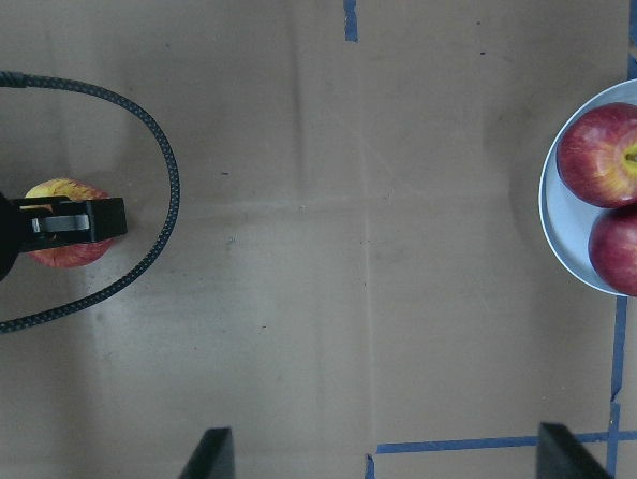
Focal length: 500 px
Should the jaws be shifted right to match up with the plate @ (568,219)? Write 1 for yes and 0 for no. 1
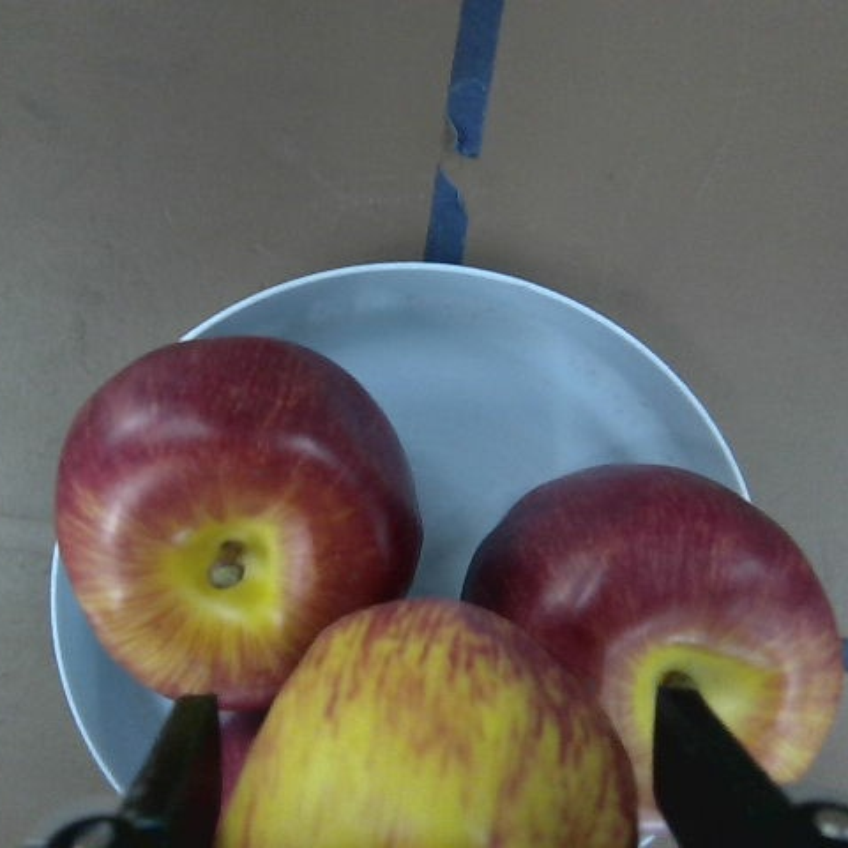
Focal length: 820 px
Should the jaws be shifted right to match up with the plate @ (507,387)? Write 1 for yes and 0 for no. 1
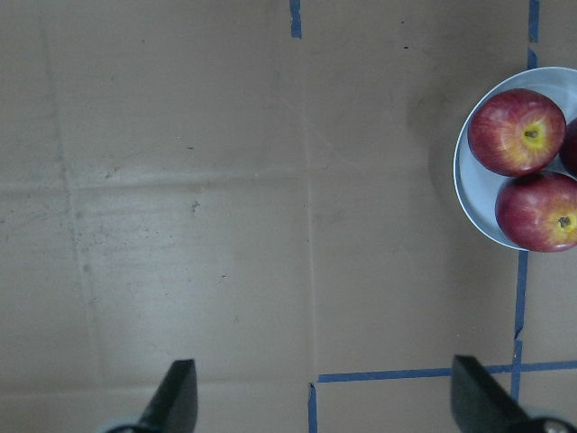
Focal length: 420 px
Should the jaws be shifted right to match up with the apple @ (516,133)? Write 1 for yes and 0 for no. 1
